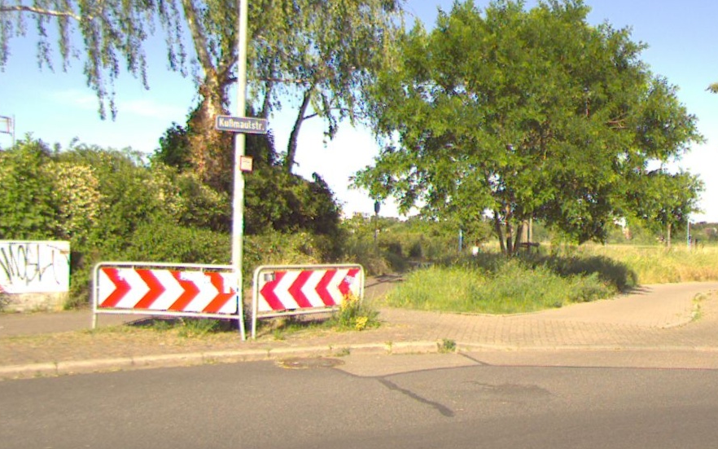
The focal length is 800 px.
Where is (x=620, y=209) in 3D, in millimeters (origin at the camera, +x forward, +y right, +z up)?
(15770, 5339, 300)

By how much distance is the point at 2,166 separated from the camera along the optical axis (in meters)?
14.1

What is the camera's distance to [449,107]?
1563 centimetres

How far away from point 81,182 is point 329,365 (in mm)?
7625

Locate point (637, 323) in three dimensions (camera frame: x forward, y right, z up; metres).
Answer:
(12.47, 4.51, -1.53)

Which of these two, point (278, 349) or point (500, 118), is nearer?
point (278, 349)

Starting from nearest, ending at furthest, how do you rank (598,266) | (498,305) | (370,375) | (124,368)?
1. (370,375)
2. (124,368)
3. (498,305)
4. (598,266)

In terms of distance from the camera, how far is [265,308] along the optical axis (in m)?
11.1

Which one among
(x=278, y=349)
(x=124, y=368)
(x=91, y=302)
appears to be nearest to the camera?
(x=124, y=368)

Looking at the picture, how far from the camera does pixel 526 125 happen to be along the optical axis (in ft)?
62.9

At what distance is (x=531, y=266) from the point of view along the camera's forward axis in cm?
1646

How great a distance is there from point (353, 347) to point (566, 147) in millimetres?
6913

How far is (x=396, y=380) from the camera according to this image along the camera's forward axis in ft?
25.8

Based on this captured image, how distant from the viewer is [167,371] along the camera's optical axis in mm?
8489

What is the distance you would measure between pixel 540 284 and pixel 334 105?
882cm

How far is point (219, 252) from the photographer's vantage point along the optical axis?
17.4 meters

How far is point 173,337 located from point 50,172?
5144 millimetres

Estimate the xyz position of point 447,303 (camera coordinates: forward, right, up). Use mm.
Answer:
(14394, 1622, -1368)

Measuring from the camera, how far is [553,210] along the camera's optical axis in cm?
1642

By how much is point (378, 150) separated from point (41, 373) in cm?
1139

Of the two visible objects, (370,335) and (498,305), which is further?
(498,305)

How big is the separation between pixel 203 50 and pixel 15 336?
30.9 ft

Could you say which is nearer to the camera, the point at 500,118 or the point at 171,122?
the point at 500,118
